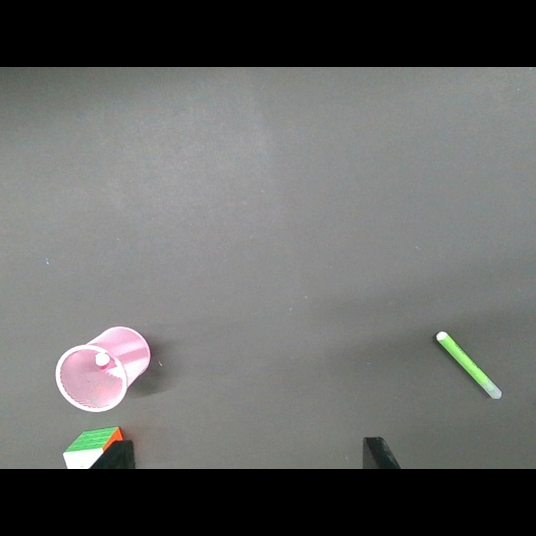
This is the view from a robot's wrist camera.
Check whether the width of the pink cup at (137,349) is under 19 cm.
yes
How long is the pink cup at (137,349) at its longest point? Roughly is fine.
It comes to about 13 cm.
